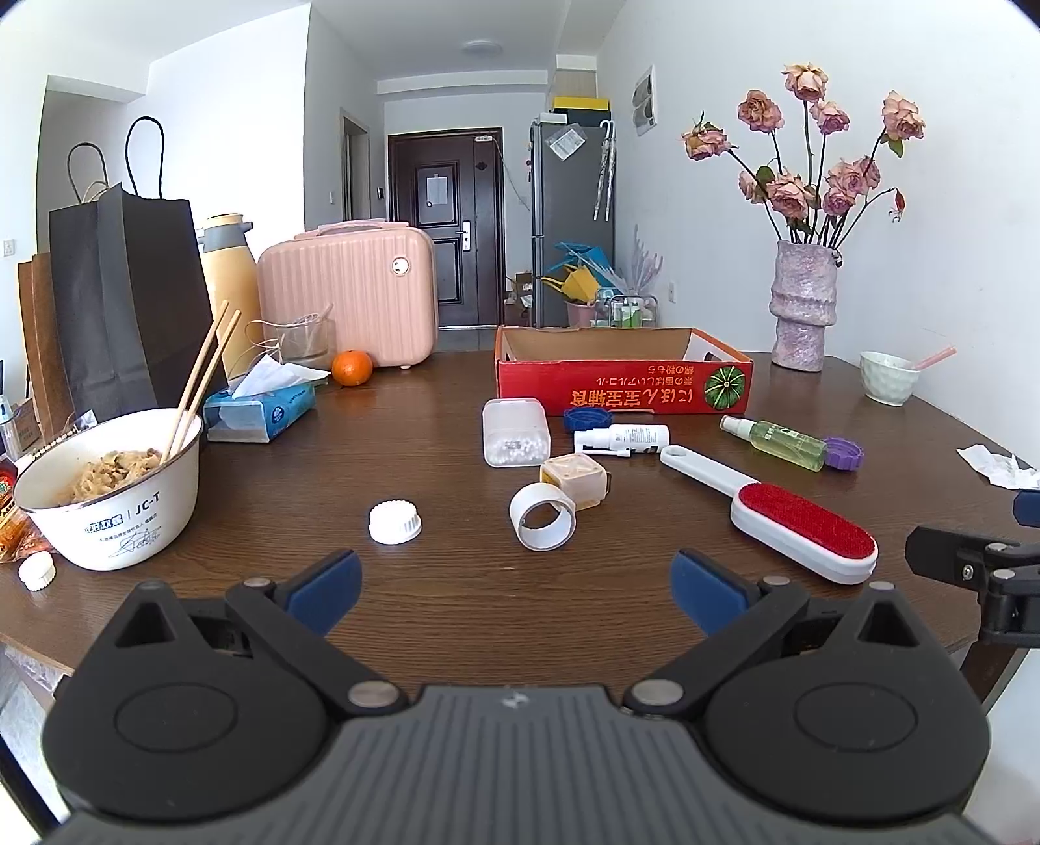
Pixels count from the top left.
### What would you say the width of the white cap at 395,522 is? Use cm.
The white cap at 395,522: about 4.2 cm.

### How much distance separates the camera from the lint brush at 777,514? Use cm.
Roughly 32.8 cm.

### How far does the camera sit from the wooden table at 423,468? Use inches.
Around 18.6 in.

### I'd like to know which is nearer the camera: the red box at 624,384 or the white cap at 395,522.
The white cap, by the look of it.

